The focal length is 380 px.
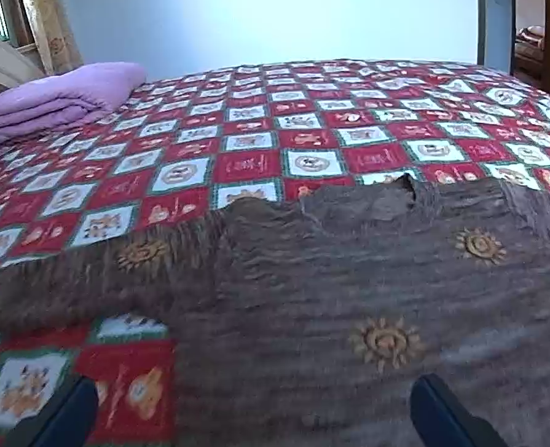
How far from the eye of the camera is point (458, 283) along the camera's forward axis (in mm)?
307

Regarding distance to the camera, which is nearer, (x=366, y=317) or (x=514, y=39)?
(x=366, y=317)

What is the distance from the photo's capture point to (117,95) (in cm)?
100.0

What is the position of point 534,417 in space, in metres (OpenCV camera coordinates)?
(0.185, 0.126, 0.188)

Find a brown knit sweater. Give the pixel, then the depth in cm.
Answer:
(385, 342), 26.5 cm

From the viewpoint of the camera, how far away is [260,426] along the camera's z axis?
8.42 inches

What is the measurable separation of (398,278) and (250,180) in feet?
0.839

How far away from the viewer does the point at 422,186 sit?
1.457 feet

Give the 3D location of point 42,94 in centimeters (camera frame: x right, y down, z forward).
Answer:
(-65.4, -39.4, 88.5)

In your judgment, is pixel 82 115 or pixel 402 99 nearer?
pixel 402 99

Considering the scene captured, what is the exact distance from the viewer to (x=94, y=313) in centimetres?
30.7

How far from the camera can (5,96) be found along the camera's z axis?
90.9 cm

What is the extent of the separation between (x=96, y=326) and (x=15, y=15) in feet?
5.819

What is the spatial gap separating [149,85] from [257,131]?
0.829 meters

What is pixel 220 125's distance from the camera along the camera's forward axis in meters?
0.728

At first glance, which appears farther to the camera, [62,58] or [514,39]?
[514,39]

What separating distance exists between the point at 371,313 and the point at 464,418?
0.217 meters

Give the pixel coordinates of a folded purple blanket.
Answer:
(58, 99)

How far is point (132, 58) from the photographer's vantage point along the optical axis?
1.866m
